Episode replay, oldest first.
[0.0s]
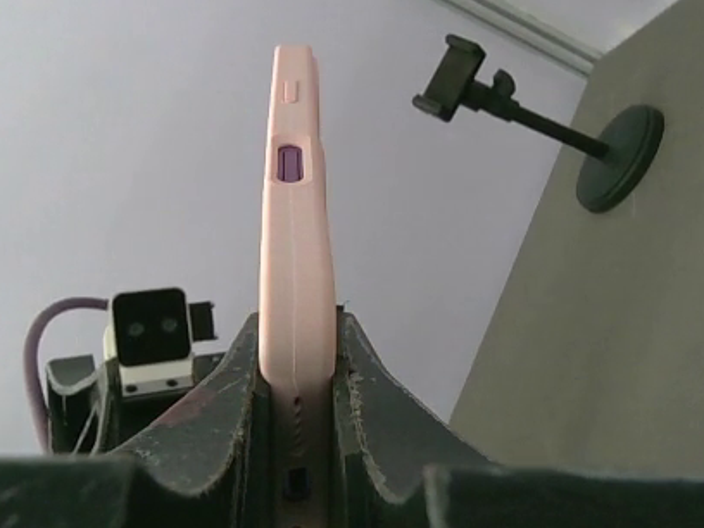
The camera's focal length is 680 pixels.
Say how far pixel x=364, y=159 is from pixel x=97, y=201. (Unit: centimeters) A string stretched from pixel x=364, y=159 to pixel x=97, y=201 would measure 32.7 cm.
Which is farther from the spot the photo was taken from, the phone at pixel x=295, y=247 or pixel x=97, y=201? In this photo, of the phone at pixel x=295, y=247 and pixel x=97, y=201, the more distant one is pixel x=97, y=201.
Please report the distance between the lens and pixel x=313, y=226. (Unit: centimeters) Seen from the camera, pixel x=313, y=226 lies at a depth of 12.1 cm.
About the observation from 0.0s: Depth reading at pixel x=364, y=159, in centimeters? The estimated depth of pixel x=364, y=159 from the camera is 84.6 cm.
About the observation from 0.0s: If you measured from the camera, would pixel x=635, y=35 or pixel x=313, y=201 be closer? Between pixel x=635, y=35 and pixel x=313, y=201, the one closer to the camera is pixel x=313, y=201.
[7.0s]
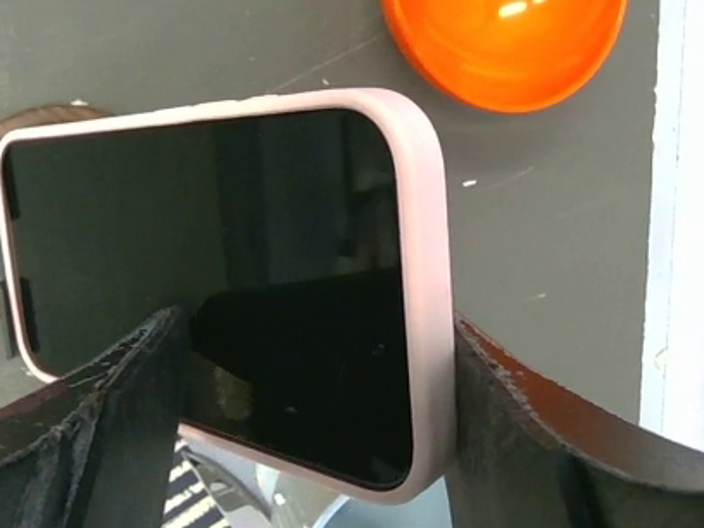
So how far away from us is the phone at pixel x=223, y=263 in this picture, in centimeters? Seen from the camera, the phone at pixel x=223, y=263 lies at a depth of 14.7 cm.
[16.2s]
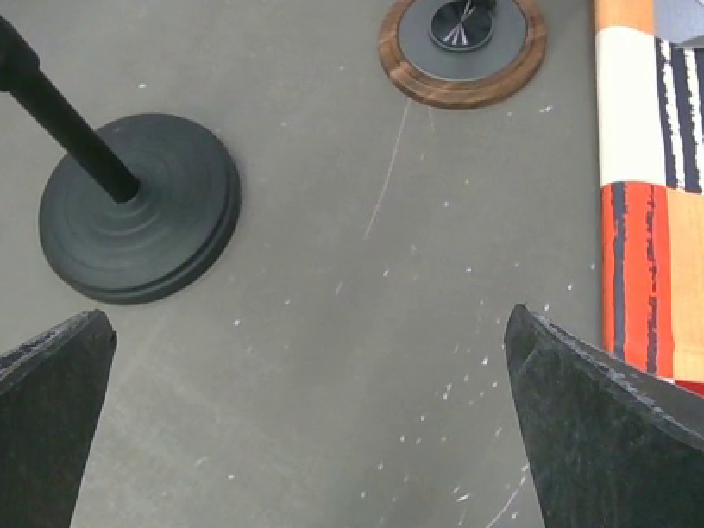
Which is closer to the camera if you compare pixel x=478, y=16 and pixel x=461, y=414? Of pixel x=478, y=16 and pixel x=461, y=414, nearest the camera position is pixel x=461, y=414.
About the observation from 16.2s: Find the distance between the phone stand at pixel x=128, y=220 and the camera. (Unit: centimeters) The z-distance from the camera to the phone stand at pixel x=128, y=220 is 34.8 cm.
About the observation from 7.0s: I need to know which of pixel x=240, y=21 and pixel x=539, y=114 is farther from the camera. Between pixel x=240, y=21 and pixel x=539, y=114, the greater distance from the camera belongs to pixel x=539, y=114.
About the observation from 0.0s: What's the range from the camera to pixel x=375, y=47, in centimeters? The camera's distance to pixel x=375, y=47 comes out to 86.5 cm.
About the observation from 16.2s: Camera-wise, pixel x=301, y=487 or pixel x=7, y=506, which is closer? Of pixel x=301, y=487 and pixel x=7, y=506, nearest the camera position is pixel x=7, y=506.
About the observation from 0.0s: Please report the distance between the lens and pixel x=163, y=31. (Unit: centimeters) Along the camera's viewing axis, pixel x=163, y=31 is 81.9 cm out.
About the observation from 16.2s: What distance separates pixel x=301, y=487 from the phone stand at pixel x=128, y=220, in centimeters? A string stretched from pixel x=301, y=487 to the phone stand at pixel x=128, y=220 would measure 16.0 cm.
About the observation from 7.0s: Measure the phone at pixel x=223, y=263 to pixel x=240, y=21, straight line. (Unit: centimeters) A string stretched from the phone at pixel x=223, y=263 to pixel x=240, y=21 would measure 17.3 cm.
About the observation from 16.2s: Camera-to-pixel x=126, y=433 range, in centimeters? In camera coordinates, pixel x=126, y=433 has a depth of 32.3 cm.
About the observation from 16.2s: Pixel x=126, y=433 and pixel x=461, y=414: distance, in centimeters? From pixel x=126, y=433 to pixel x=461, y=414 it is 15.8 cm.
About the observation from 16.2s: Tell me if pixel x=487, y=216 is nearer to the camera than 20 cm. No
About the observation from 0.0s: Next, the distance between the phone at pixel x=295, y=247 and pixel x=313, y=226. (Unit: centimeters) The 3D distance between the phone at pixel x=295, y=247 and pixel x=313, y=226 comes to 0.6 cm.
